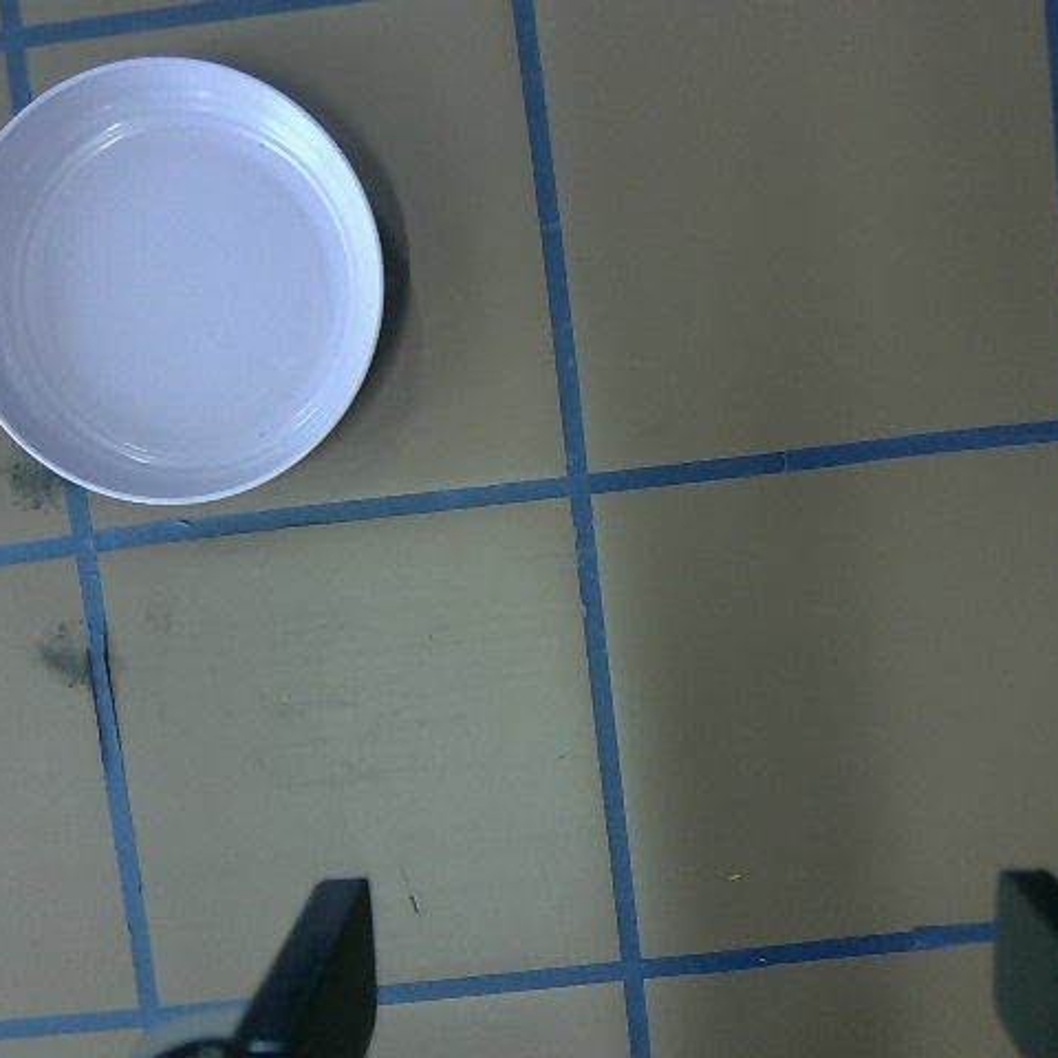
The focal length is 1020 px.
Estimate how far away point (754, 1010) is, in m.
0.495
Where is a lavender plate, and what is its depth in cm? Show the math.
Location: (168, 276)
Endpoints: (164, 58), (164, 505)
Apparent size = 505 - 58 = 447 px
Actual size ≈ 19.9 cm
Depth = focal length · actual size / apparent size = 1020 · 19.9 / 447 = 45.4 cm
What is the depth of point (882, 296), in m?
0.473
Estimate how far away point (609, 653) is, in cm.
48.6
